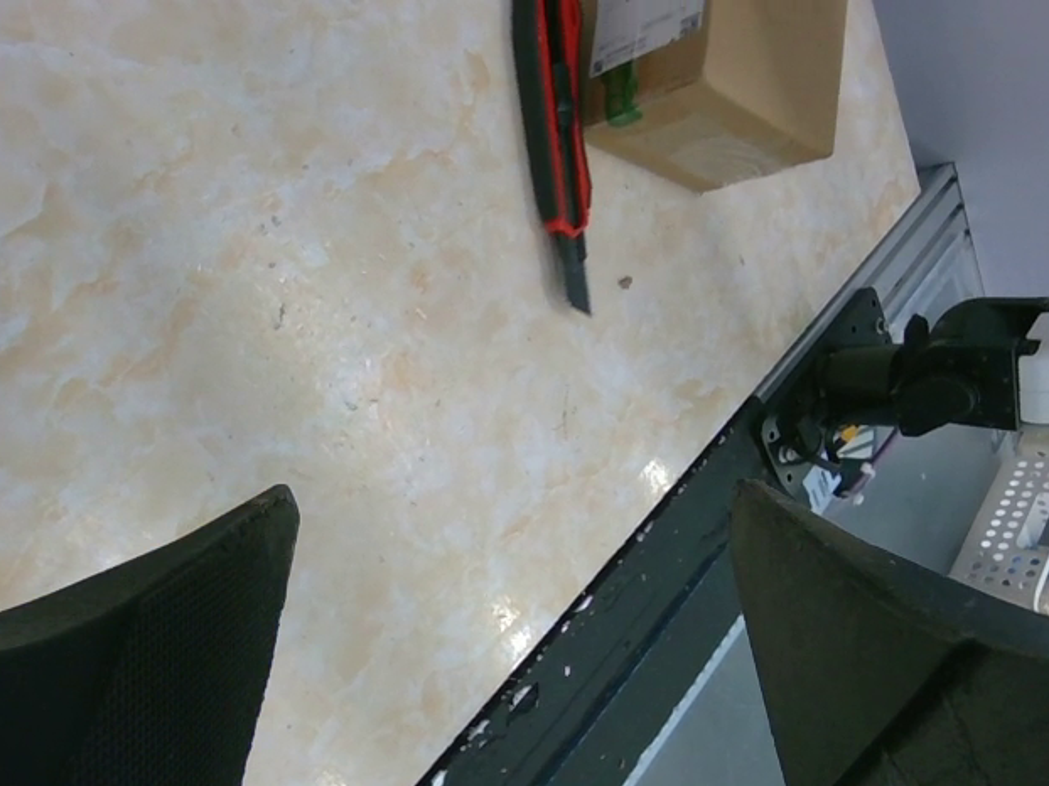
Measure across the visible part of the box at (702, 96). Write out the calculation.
True size ~ 14.1 cm
Edge pixels: (584, 96), (837, 96)
Size in pixels = 837 - 584 = 253 px
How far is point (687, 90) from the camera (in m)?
0.35
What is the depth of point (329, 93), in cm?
32.6
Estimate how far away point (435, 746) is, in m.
0.38
